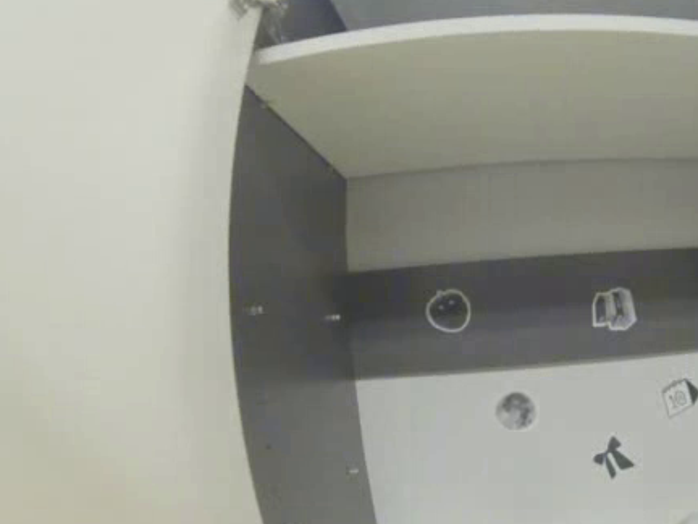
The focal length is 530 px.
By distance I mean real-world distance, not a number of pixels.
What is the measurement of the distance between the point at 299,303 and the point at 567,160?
0.328 meters

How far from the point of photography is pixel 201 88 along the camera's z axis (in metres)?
0.272

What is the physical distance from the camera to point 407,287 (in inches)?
20.58

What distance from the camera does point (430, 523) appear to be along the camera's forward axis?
0.475 m

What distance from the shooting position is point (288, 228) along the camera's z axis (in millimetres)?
401

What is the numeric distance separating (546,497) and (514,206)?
348 millimetres

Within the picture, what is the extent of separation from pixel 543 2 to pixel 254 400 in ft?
1.683

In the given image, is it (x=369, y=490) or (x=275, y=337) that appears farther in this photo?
(x=369, y=490)

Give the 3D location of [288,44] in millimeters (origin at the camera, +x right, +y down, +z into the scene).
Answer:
(-53, -166, 328)

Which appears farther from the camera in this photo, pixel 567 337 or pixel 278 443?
pixel 567 337

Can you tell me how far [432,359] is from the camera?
0.504 metres

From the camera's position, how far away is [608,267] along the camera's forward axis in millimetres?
476

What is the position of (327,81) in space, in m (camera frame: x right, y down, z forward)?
(-0.025, -0.148, 0.363)

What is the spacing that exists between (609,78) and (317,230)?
0.931 feet

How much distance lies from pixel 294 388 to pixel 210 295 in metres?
0.133

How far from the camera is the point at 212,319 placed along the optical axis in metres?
0.275

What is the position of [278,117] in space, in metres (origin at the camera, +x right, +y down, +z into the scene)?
(-0.062, -0.126, 0.392)

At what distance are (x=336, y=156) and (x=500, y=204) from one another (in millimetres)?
177

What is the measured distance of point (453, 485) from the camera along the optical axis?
477 millimetres

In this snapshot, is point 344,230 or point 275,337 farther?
point 344,230

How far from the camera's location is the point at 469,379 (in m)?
0.492
